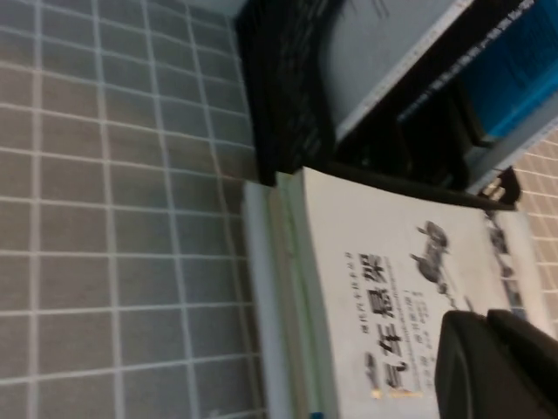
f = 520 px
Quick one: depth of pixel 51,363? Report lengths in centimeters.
31.5 centimeters
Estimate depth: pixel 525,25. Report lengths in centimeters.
46.5 centimeters
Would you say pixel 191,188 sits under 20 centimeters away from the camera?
Nope
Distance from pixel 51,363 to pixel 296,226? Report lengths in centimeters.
18.1 centimeters
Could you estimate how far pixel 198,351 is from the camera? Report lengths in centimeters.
36.9 centimeters
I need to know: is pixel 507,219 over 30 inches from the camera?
Nope
